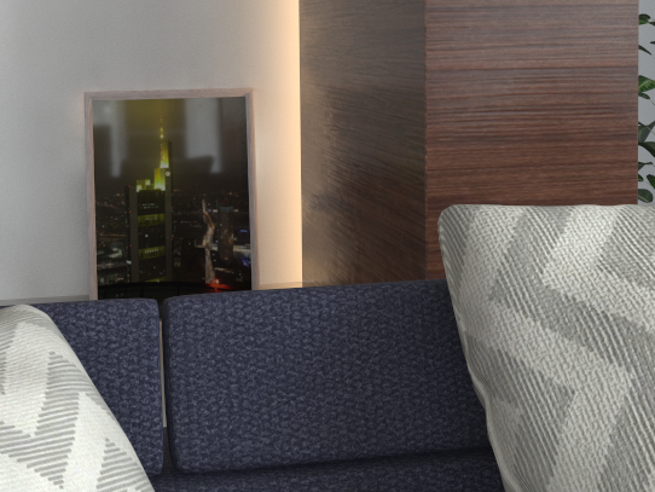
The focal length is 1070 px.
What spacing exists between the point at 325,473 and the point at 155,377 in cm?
19

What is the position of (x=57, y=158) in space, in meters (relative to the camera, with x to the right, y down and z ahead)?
(-0.78, -0.25, 3.05)

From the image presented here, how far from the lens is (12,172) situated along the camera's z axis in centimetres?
302

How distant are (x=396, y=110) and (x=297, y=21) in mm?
1014

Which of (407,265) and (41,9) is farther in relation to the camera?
(41,9)

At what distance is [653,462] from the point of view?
0.92 metres

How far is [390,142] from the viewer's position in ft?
7.54

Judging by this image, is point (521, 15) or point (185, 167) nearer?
point (521, 15)

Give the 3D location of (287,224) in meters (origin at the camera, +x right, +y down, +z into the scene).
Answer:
(-0.12, -0.07, 3.27)

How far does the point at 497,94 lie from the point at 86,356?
50.8 inches

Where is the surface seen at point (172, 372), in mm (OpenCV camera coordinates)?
(-150, 121, 1051)

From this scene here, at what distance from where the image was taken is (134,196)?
10.2 ft

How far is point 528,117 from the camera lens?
2143 millimetres

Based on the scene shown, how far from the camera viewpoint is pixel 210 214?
124 inches

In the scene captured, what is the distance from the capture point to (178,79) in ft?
10.2

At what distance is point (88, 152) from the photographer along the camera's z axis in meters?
3.04

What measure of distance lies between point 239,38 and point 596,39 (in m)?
1.27

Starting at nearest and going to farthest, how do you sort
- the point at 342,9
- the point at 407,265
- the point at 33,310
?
the point at 33,310
the point at 407,265
the point at 342,9

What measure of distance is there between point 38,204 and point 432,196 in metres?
1.41

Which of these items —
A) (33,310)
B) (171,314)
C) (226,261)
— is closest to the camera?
(33,310)

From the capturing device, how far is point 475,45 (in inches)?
82.1

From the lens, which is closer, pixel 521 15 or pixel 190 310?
pixel 190 310

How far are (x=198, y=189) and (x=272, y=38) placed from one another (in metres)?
0.50
